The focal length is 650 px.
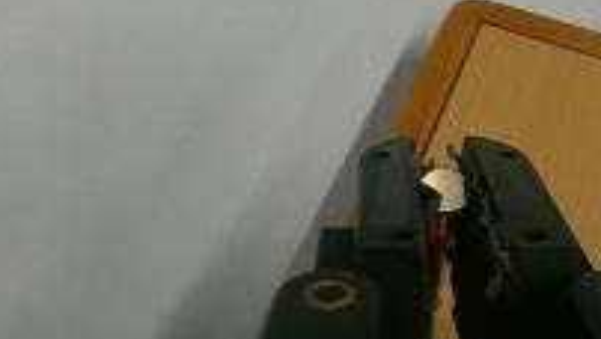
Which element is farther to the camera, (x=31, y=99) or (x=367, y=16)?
(x=367, y=16)

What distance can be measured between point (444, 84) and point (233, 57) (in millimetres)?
58

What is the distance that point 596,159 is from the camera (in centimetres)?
12.9

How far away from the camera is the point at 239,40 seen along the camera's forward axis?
0.584ft

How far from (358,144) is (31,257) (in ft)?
0.259

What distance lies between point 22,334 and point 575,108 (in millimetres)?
129

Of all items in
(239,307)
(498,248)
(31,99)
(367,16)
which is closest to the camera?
(498,248)

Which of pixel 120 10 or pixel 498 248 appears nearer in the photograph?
pixel 498 248

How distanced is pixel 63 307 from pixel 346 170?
0.070 metres

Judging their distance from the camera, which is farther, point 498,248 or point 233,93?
point 233,93

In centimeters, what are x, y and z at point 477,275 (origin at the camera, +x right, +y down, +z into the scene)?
(2.4, 1.4, 8.4)

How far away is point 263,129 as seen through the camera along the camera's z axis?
6.51 inches

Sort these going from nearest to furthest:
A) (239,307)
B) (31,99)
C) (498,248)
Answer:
(498,248), (239,307), (31,99)

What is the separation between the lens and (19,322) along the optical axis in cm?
13.8

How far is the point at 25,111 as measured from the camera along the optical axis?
162mm

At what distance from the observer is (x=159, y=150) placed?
160 millimetres

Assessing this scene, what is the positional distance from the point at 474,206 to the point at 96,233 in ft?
0.300

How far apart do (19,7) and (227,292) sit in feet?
0.310

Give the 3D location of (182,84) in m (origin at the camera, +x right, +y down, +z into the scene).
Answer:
(-0.029, -0.022, 0.170)

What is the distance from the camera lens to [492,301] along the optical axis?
77 mm

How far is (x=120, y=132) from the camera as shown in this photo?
16.1 centimetres

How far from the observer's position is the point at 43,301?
0.140 meters

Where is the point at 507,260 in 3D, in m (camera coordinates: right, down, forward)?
(0.024, 0.011, 0.074)
